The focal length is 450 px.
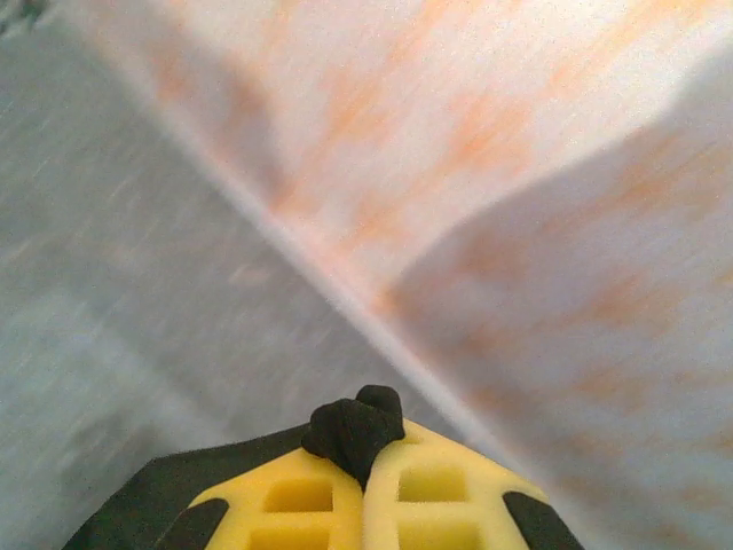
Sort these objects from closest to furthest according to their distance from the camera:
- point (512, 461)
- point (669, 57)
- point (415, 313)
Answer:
point (669, 57) < point (415, 313) < point (512, 461)

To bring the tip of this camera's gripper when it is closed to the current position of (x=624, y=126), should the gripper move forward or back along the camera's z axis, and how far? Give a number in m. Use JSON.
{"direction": "forward", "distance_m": 0.127}

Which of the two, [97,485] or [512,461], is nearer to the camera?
[97,485]

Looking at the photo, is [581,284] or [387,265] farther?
[387,265]

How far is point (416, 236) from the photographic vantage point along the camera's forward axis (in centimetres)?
35.0

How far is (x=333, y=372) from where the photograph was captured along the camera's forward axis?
1.364 ft

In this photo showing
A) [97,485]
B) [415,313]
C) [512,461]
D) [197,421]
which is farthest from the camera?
[512,461]

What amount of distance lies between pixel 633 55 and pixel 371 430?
8.30 inches

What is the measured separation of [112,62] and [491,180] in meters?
0.351

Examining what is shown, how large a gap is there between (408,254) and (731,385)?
0.232 m

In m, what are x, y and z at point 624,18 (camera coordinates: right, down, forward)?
(0.114, -0.111, 0.193)

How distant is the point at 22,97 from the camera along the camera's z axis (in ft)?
1.163

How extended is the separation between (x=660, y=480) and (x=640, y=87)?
0.344 metres

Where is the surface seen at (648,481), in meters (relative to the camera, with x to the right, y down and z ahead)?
(0.254, 0.182, 0.394)

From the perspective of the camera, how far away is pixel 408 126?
0.947ft

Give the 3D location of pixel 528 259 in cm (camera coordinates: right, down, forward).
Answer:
(11.4, -1.1, 30.6)

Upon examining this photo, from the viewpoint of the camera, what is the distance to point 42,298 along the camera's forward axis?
322 mm

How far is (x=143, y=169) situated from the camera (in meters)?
0.385

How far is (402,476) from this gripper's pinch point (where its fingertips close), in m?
0.025

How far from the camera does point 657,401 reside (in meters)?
0.327

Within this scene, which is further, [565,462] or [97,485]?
[565,462]

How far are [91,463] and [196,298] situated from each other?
0.454ft

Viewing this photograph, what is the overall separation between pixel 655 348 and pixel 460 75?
0.717ft

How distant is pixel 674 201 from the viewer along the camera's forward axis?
0.756 ft

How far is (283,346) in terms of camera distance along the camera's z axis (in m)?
0.400

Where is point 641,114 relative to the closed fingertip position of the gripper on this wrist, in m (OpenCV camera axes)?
(0.133, -0.112, 0.119)

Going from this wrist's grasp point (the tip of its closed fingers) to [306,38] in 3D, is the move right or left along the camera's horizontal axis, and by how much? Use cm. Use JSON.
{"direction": "left", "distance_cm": 3.6}
